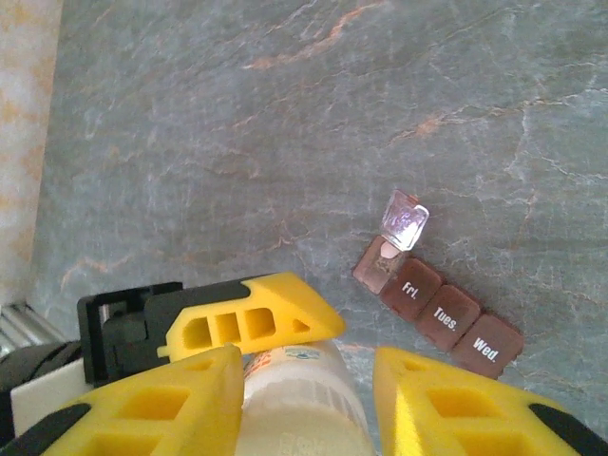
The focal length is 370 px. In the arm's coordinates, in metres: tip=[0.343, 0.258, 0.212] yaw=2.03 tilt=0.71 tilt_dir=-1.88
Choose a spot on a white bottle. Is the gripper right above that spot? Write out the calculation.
White bottle: at (302, 408)
Where the gripper would land: (448, 282)
Error right in the picture ~ 0.001 m
Error up in the picture ~ -0.008 m
Picture right, in the arm's axes = (cos(yaw), sin(yaw)) = (cos(2.03), sin(2.03)) = (-0.443, 0.896)
Picture up, in the arm's axes = (-sin(yaw), cos(yaw)) = (-0.896, -0.443)
Move = error right * picture right + error up * picture up = 0.001 * (-0.443, 0.896) + (-0.008) * (-0.896, -0.443) = (0.007, 0.004) m
Goal = tip + move = (0.343, 0.258) + (0.007, 0.004) = (0.350, 0.262) m
Distance to move = sqrt(0.007**2 + 0.004**2) = 0.008 m
Lined up (within 0.02 m)? 0.008 < 0.02, so yes
